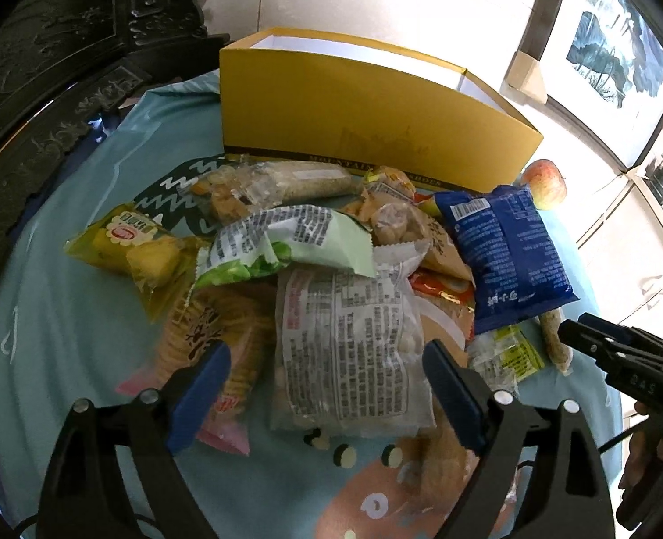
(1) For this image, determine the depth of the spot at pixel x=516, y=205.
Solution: 16.7 centimeters
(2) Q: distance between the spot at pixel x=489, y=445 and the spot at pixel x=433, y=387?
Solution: 4.3 centimeters
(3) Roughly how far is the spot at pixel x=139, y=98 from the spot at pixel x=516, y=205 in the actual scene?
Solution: 47.5 centimeters
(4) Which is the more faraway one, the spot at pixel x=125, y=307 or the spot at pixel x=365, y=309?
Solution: The spot at pixel x=125, y=307
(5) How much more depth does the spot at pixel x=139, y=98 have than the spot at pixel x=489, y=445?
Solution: 20.8 centimeters
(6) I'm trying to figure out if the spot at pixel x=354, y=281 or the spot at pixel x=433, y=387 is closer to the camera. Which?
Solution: The spot at pixel x=433, y=387
